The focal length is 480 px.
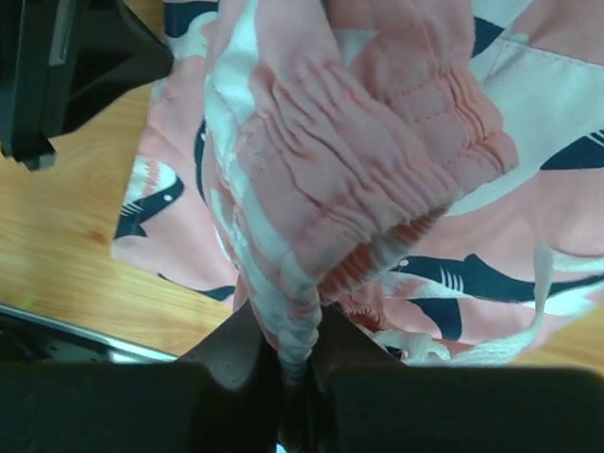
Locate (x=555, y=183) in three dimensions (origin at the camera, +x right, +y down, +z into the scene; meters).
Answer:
(0.130, -0.022, 0.244)

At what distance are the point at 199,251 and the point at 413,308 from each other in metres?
0.134

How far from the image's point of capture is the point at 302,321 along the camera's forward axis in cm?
8.6

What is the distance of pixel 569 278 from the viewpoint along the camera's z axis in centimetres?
26.2

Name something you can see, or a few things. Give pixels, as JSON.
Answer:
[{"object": "gathered elastic waistband", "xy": [379, 150]}]

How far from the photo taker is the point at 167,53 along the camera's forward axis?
0.758 ft

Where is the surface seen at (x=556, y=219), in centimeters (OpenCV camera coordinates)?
(13.4, -0.4, 25.1)

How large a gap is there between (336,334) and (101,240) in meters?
0.308

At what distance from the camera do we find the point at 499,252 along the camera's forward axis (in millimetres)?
270

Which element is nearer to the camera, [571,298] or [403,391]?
[403,391]

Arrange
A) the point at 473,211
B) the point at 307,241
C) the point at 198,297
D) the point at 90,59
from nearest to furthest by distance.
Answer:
the point at 307,241 < the point at 90,59 < the point at 473,211 < the point at 198,297

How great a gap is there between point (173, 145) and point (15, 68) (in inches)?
4.88

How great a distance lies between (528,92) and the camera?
0.222 metres

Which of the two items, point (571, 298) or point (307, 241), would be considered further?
point (571, 298)

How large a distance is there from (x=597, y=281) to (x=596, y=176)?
0.203 ft

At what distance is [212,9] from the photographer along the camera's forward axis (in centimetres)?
22.1

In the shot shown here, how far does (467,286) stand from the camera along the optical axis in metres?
0.281

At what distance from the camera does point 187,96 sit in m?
0.249
